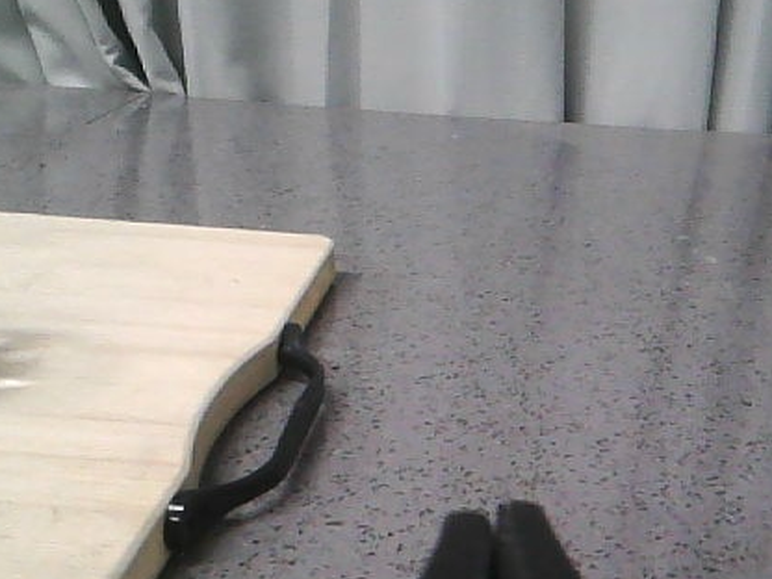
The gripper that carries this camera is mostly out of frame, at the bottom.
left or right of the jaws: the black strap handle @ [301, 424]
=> Left.
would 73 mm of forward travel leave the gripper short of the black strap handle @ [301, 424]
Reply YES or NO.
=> YES.
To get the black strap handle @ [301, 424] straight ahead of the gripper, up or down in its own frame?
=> Down.
